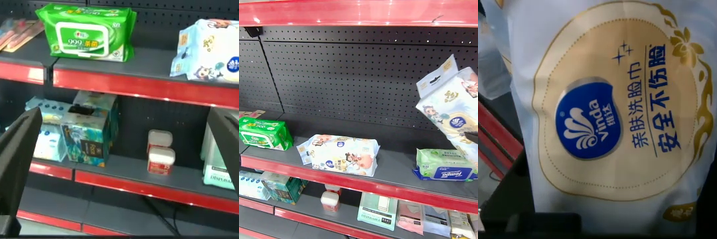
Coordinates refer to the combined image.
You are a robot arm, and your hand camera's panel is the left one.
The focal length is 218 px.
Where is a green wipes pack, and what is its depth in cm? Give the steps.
Pixel: (86, 32)
Endpoints: (45, 30), (131, 35)
Span in pixels = √((131 - 45)² + (35 - 30)²) = 86 px
True span ≈ 18.5 cm
Depth = focal length × true span / span in pixels = 218 × 18.5 / 86 = 46.9 cm
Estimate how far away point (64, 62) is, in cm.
48.7
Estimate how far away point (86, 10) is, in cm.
45.7
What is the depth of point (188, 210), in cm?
97.6
